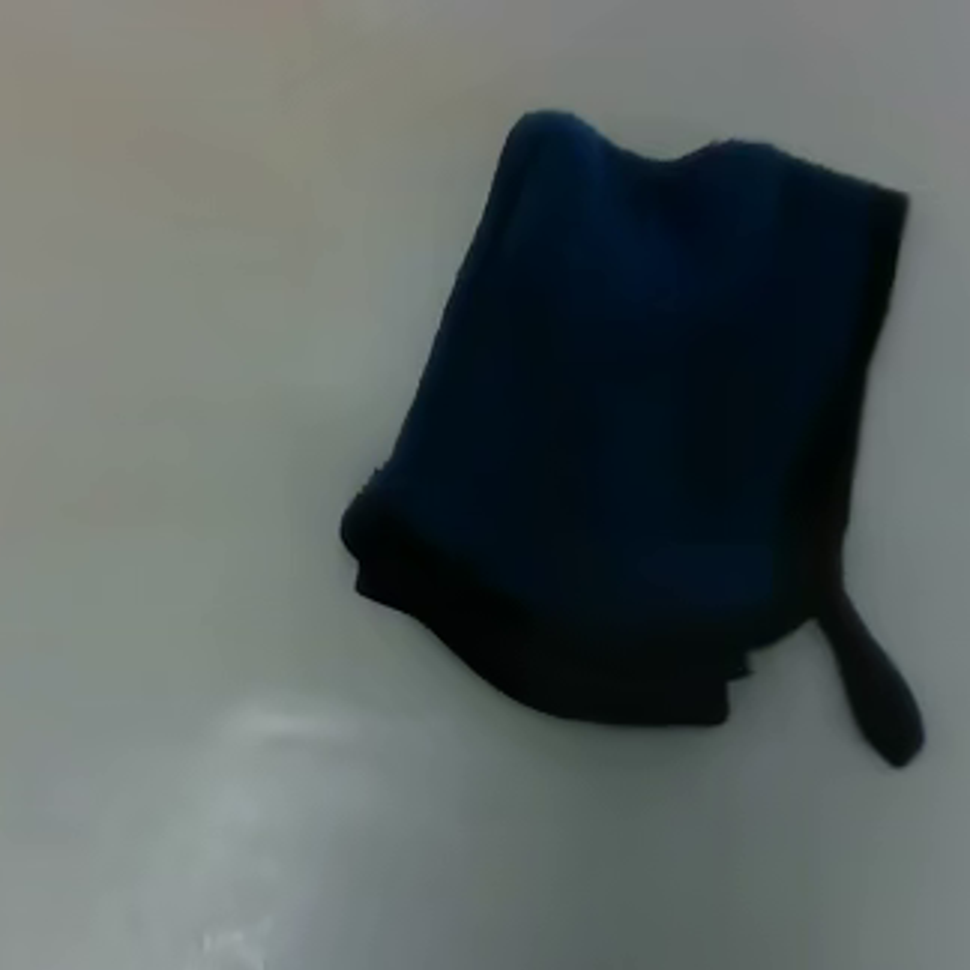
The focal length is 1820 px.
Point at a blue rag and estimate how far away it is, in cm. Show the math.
Location: (642, 423)
Edge pixels: (620, 724), (700, 148)
Size in the image = sqrt((700 - 620)^2 + (724 - 148)^2) = 582 px
Actual size: about 13.3 cm
Distance = focal length * actual size / size in the image = 1820 * 13.3 / 582 = 41.6 cm
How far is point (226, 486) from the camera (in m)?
0.402
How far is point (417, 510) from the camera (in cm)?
38.9
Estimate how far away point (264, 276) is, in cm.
40.8
